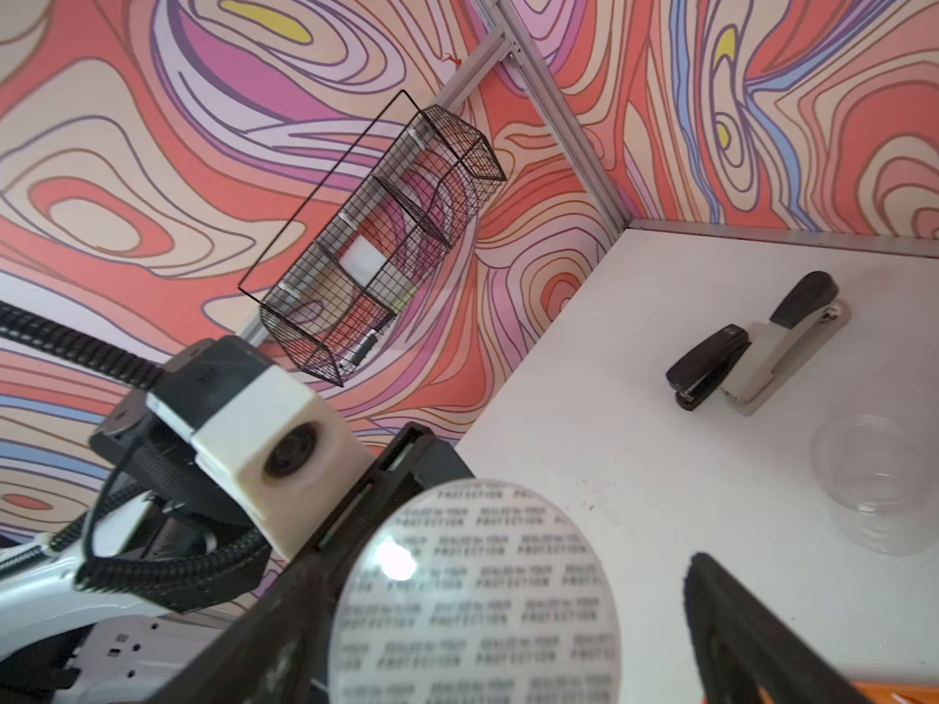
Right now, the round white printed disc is 2.3 cm from the gripper tips.
